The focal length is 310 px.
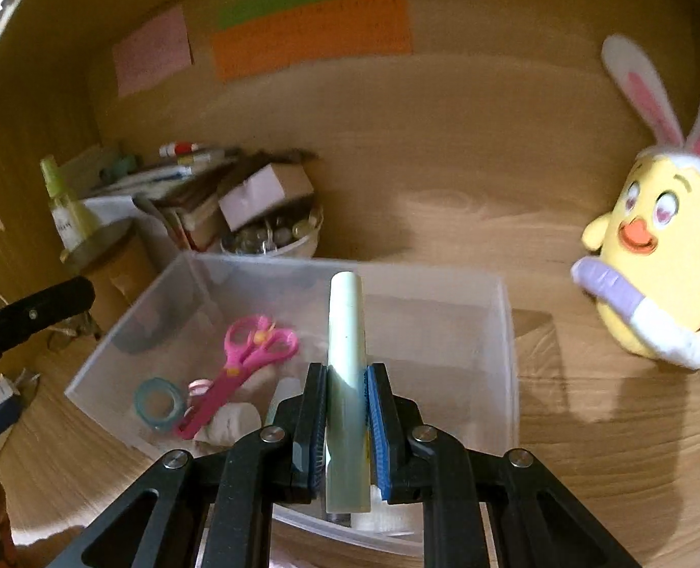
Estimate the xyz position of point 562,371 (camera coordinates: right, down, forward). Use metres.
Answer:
(0.171, 0.068, 0.204)

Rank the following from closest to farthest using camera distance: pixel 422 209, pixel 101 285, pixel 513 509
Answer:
pixel 513 509 < pixel 101 285 < pixel 422 209

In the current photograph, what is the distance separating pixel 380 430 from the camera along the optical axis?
0.08 meters

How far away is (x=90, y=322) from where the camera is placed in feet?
1.01

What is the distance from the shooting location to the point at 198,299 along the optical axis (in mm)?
272

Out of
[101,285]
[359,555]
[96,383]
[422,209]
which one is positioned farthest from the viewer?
[422,209]

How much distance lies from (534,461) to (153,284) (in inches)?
10.46

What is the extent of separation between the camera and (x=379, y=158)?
0.981ft

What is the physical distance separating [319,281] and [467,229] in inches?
7.31

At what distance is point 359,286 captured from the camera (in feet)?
0.49

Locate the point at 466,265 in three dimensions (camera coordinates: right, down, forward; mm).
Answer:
(134, -22, 345)

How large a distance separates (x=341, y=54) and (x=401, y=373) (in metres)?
0.29

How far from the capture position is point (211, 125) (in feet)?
1.03

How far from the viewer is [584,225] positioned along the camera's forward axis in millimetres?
270

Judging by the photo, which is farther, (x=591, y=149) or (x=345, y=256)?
(x=345, y=256)

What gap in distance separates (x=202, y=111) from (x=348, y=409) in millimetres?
363

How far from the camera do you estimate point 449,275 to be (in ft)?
0.64

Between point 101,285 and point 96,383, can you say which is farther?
point 101,285

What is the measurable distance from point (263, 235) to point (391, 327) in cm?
14.4

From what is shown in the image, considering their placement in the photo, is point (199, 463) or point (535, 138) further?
point (535, 138)

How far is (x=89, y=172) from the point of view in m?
0.30

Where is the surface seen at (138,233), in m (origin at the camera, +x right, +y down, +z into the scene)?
(-0.203, -0.051, 0.252)

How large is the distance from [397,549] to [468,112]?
315mm
